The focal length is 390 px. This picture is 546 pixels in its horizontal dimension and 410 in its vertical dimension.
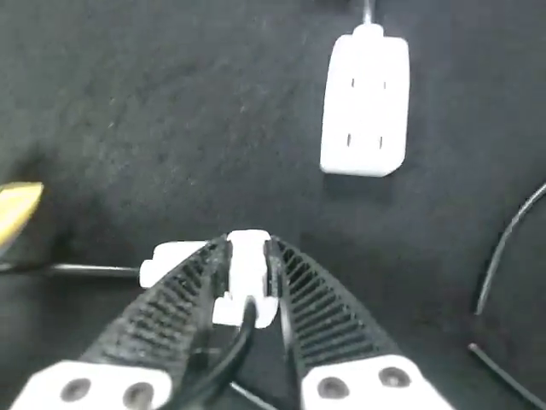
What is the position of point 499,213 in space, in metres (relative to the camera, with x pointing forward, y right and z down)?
(0.155, 0.092, 0.006)

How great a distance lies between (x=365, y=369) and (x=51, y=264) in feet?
0.498

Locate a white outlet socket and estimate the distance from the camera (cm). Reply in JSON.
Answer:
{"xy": [366, 106], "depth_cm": 14.5}

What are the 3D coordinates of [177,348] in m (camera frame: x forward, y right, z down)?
(0.086, -0.020, 0.033)

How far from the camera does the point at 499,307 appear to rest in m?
0.154

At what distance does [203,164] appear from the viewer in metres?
0.169

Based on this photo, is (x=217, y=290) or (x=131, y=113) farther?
(x=131, y=113)

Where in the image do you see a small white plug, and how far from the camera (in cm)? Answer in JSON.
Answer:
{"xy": [248, 272], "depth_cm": 12.5}

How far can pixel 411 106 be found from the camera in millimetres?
161

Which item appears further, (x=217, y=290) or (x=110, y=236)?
(x=110, y=236)

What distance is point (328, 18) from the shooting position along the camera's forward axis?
0.166m

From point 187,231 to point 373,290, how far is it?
82 mm

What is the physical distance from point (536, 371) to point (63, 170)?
215 mm

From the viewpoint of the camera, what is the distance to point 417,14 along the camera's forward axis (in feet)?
0.530

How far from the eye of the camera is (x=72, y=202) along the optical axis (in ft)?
0.574

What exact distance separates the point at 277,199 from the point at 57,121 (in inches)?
4.21

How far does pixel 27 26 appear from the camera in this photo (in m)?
0.182

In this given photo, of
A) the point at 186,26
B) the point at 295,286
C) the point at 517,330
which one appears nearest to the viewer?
the point at 295,286

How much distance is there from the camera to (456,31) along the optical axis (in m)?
0.160
